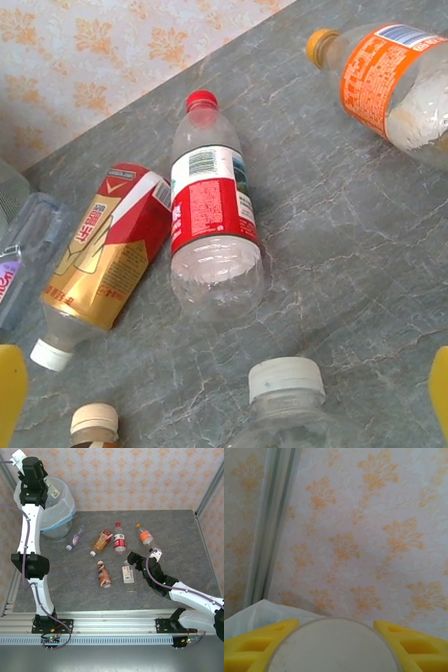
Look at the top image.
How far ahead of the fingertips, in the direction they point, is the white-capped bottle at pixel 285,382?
0.080 metres
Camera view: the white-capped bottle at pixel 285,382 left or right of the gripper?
right
